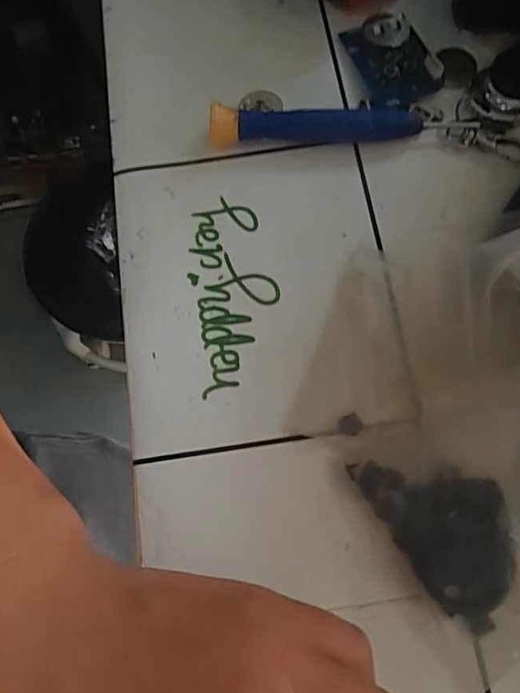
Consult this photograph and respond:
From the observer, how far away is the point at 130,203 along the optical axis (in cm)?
21.2

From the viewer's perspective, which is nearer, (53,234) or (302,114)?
(302,114)

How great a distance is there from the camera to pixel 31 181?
93.9 cm

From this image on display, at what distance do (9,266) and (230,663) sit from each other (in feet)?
3.25

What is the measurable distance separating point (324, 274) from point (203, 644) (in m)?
0.13

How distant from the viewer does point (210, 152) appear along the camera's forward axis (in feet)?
0.70

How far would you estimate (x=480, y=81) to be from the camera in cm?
21.8

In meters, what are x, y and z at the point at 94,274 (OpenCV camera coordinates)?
(-0.234, -0.102, 0.729)

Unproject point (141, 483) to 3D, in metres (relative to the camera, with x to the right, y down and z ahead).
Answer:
(-0.042, 0.048, 0.185)

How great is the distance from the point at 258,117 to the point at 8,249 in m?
0.90

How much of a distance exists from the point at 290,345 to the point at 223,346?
0.99 inches

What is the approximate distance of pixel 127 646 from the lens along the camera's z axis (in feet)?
0.42

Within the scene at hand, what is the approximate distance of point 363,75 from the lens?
0.22 metres

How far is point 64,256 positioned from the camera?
722 millimetres

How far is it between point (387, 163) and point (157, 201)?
3.78 inches

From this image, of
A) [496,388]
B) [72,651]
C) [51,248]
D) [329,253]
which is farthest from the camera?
[51,248]

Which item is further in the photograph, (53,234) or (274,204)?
(53,234)

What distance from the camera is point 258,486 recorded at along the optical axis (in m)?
0.18

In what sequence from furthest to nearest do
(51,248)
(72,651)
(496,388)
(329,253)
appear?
(51,248) → (329,253) → (496,388) → (72,651)

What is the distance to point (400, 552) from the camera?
17.5 cm

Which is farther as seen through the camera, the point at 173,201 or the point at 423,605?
the point at 173,201

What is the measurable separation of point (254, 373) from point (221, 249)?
0.171 ft

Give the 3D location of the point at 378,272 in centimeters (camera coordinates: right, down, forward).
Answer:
(4.5, -2.8, 19.6)
